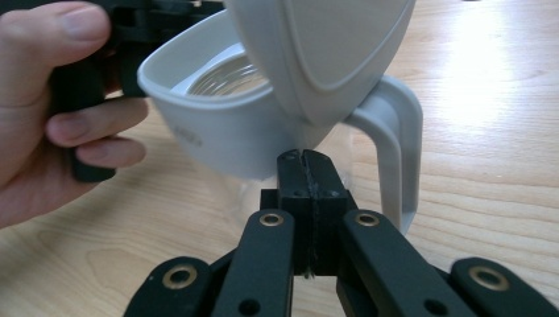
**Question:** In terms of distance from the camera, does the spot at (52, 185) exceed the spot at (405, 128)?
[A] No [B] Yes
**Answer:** [B] Yes

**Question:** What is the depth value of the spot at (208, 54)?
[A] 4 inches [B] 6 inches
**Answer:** [B] 6 inches

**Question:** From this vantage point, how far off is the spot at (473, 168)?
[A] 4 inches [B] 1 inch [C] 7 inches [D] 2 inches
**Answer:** [C] 7 inches

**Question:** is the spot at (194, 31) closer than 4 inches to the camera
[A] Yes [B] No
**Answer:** [B] No

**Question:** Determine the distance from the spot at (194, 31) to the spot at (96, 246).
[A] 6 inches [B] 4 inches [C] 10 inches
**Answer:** [A] 6 inches

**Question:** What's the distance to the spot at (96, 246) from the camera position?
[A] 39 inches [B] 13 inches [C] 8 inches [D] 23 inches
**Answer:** [C] 8 inches

